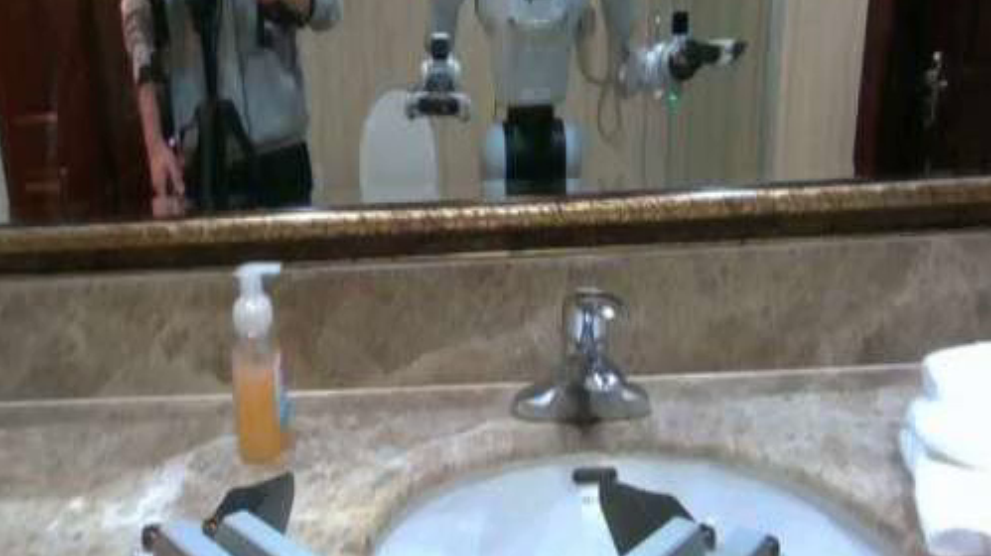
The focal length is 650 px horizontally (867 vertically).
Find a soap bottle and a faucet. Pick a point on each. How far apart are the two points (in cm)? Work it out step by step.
Soap bottle: at (259, 392), depth ≈ 59.7 cm
Faucet: at (590, 392), depth ≈ 61.9 cm
Offset across the image ≈ 31.0 cm
Depth offset = 61.9 − 59.7 = 2.2 cm
Straight-line distance = √(offset across the image² + depth offset²) = √(31.0² + 2.2²) = 31.1 cm
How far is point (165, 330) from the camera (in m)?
0.700
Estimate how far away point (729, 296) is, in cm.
68.5
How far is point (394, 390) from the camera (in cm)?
70.8
